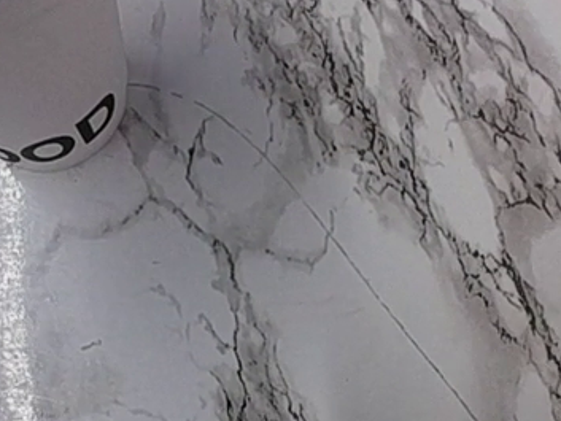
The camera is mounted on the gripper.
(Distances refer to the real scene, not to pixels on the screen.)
How long would a straight line from the spot at <307, 10> to the spot at <29, 293> be? Answer in a sentence.
Answer: The straight-line distance between the spot at <307, 10> and the spot at <29, 293> is 0.164 meters.
distance from camera to the spot at <207, 65>? Tell me briefly.
Answer: The spot at <207, 65> is at a depth of 0.218 meters.
Depth of the spot at <142, 278> from the viewer? Answer in a sentence.
Answer: The spot at <142, 278> appears at a camera distance of 0.190 meters.
What is the direct line distance between the spot at <142, 278> and the spot at <96, 180>? Answer in a sentence.
Answer: The estimated distance from the spot at <96, 180> to the spot at <142, 278> is 0.043 meters.
From the camera, how far is the spot at <29, 293>? Tell me briefly.
Answer: The spot at <29, 293> is at a depth of 0.185 meters.
depth check: the spot at <307, 10> beyond the spot at <96, 180>? True or false?
Answer: True.
How far from the camera would you say the spot at <242, 113> is? Answer in a sentence.
Answer: The camera sees the spot at <242, 113> at a depth of 0.213 meters.
Does the gap between the lens and the spot at <208, 291> exceed 0.1 meters? True or false?
Answer: True.
